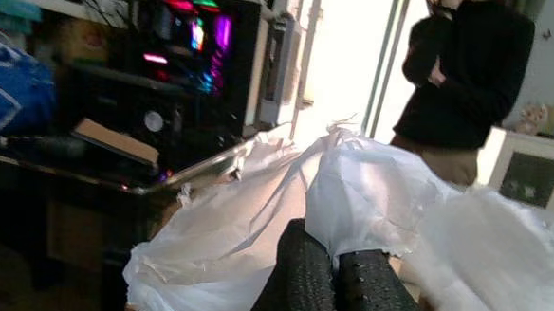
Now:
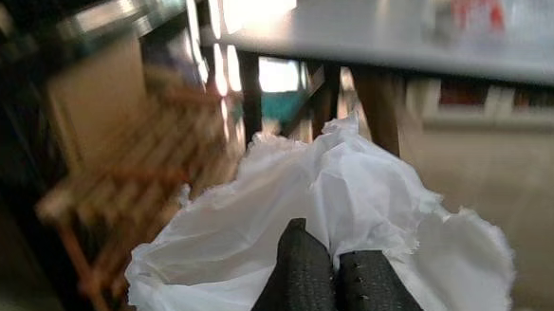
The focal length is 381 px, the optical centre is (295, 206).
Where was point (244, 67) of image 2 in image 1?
hidden
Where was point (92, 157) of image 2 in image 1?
hidden
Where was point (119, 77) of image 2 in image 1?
hidden
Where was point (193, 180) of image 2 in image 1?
hidden
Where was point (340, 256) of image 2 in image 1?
on the gripper
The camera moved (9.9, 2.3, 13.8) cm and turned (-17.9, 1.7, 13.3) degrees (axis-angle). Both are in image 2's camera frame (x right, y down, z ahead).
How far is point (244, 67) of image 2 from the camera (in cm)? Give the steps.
In image 1: hidden, so can't triangulate
Depth ≈ 55.2 cm
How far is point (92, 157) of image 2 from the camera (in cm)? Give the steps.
In image 1: hidden, so can't triangulate
Depth ≈ 80.3 cm
